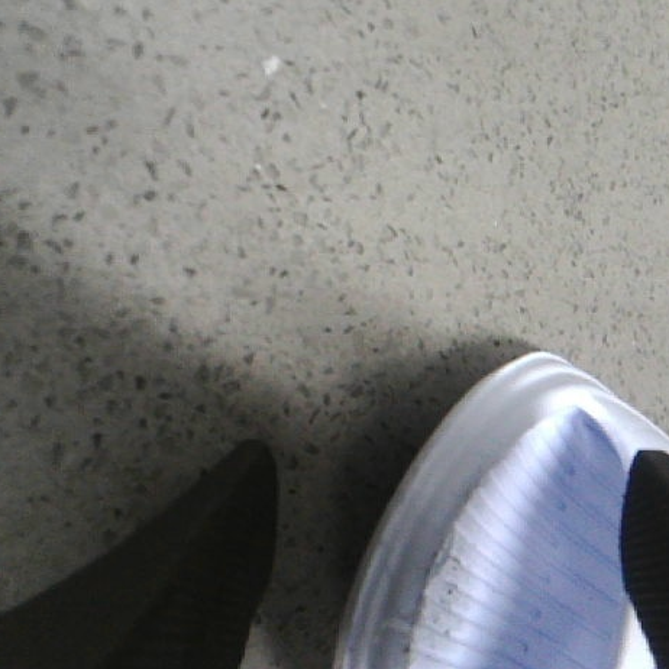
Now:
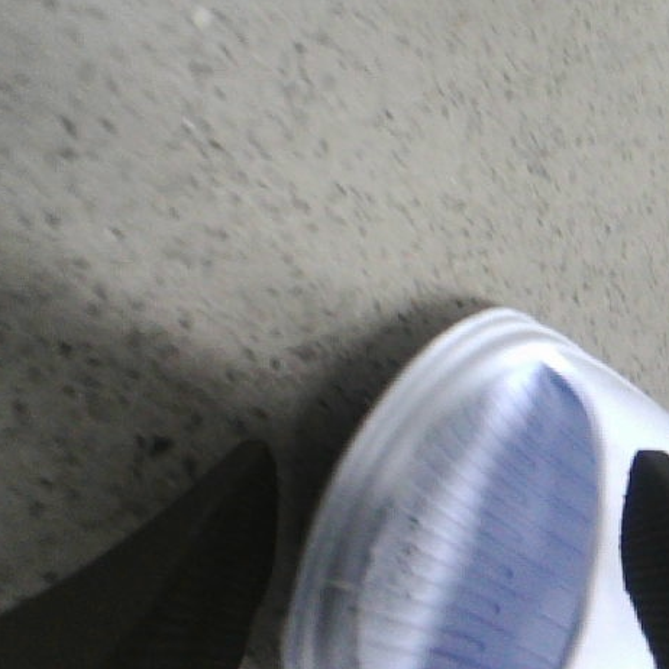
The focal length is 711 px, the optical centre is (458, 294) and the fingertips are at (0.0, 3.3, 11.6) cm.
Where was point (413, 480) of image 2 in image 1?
[458, 521]
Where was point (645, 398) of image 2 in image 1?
out of view
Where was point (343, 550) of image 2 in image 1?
[397, 592]
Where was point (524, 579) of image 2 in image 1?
[550, 619]
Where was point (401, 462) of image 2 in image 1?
[449, 504]
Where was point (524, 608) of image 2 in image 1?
[549, 648]
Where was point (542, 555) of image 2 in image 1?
[567, 596]
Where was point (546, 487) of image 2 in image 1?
[575, 529]
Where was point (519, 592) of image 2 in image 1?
[544, 632]
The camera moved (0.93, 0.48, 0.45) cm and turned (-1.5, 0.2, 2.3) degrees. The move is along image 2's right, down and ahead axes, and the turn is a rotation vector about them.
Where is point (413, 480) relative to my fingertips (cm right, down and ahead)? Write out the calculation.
Match in image 1: (458, 521)
Lens distortion: small
With the camera's turn undone = (458, 521) rotated by (1.5, -0.2, -2.3) degrees = (464, 501)
Disparity in x = 464 − 413 = 51 px
Pixels from centre = 464 − 458 = 6 px
Depth = (focal length × move right − pixels from centre × move ahead) / disparity = (711 × 0.93 − 6 × 0.45) / 51 = (661.23 − 2.7) / 51 = 658.53 / 51 = 12.9 cm
Right of the camera = (x − centre x) × depth / focal length = (413 − 458) × 12.9 / 711 = -0.8 cm
Down from the camera = (y − centre y) × depth / focal length = (480 − 294) × 12.9 / 711 = 3.4 cm
From the fingertips = (right, down, depth) − fingertips = (-0.8, 3.4, 12.9) − (0.0, 3.3, 11.6) = (-0.8, 0.1, 1.3) cm
Between the fingers? maybe
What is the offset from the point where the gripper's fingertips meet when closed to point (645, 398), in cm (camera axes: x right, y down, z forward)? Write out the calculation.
Match in image 1: out of view, so can't triangulate
Depth by eye ≈ 17.2 cm
Right of the camera = (x − centre x) × depth / focal length = (645 − 458) × 17.2 / 711 = 4.5 cm
Down from the camera = (y − centre y) × depth / focal length = (398 − 294) × 17.2 / 711 = 2.5 cm
From the fingertips = (right, down, depth) − fingertips = (4.5, 2.5, 17.2) − (0.0, 3.3, 11.6) = (4.5, -0.8, 5.6) cm
Between the fingers? no
